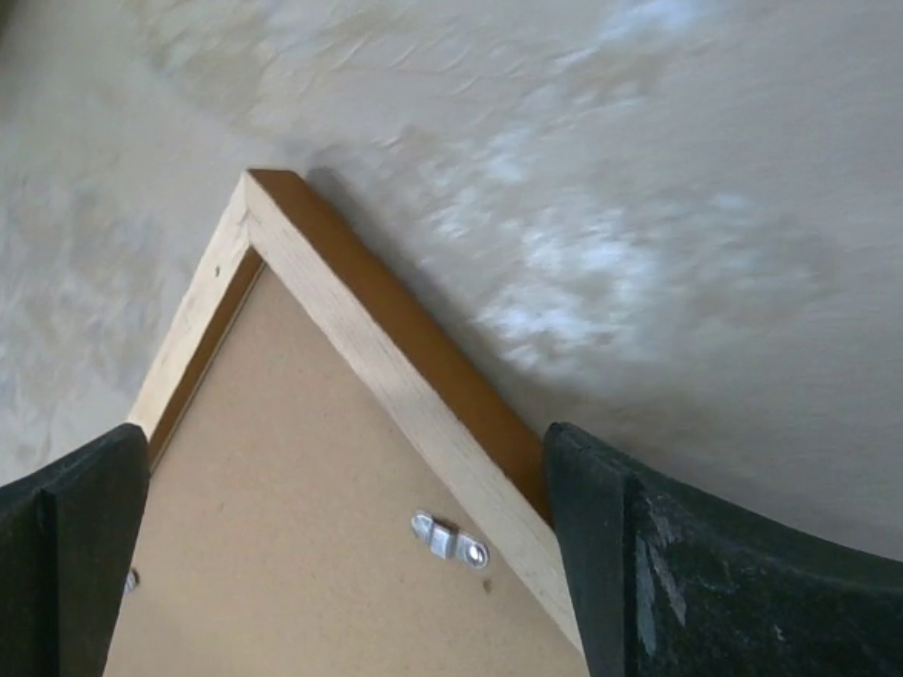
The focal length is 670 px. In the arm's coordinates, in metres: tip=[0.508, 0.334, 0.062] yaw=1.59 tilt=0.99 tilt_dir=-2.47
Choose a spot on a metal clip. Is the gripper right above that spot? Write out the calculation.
Metal clip: pixel (455, 545)
Spot straight below the gripper: (408, 418)
Offset right in the image ≈ 0.004 m
Offset up in the image ≈ -0.037 m
Image right, in the arm's axes = (cos(yaw), sin(yaw)) = (cos(1.59), sin(1.59)) = (-0.019, 1.000)
Image up, in the arm's axes = (-sin(yaw), cos(yaw)) = (-1.000, -0.019)
Move = offset right * image right + offset up * image up = 0.004 * (-0.019, 1.000) + (-0.037) * (-1.000, -0.019) = (0.037, 0.005) m
Target = tip + move = (0.508, 0.334) + (0.037, 0.005) = (0.545, 0.339) m
Distance to move = sqrt(0.037^2 + 0.005^2) = 0.037 m
Lined up (within 0.02 m)? 0.037 >= 0.02, so no
